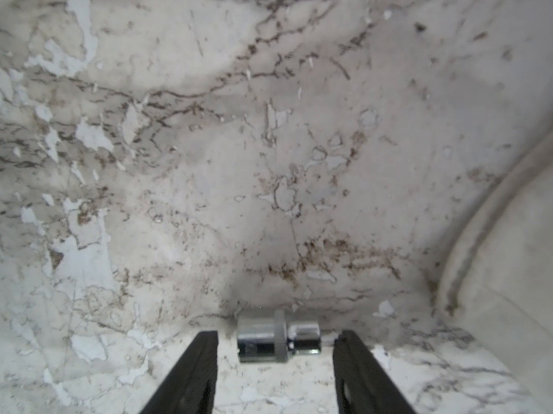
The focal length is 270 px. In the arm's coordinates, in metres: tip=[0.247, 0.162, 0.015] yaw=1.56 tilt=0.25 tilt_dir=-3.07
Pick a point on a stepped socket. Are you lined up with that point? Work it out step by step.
Stepped socket: pixel (276, 343)
Going straight down, the gripper lands at: (269, 350)
Gap right in the image: about 0.003 m
Gap up in the image: about 0.004 m
Image right, in the arm's axes = (cos(yaw), sin(yaw)) = (cos(1.56), sin(1.56)) = (0.011, 1.000)
Image up, in the arm's axes = (-sin(yaw), cos(yaw)) = (-1.000, 0.011)
Move = gap right * image right + gap up * image up = 0.003 * (0.011, 1.000) + 0.004 * (-1.000, 0.011) = (-0.004, 0.003) m
New position = tip + move = (0.247, 0.162) + (-0.004, 0.003) = (0.243, 0.165) m
Distance to move = sqrt((-0.004)^2 + 0.003^2) = 0.005 m
Lined up (within 0.02 m)? 0.005 < 0.02, so yes
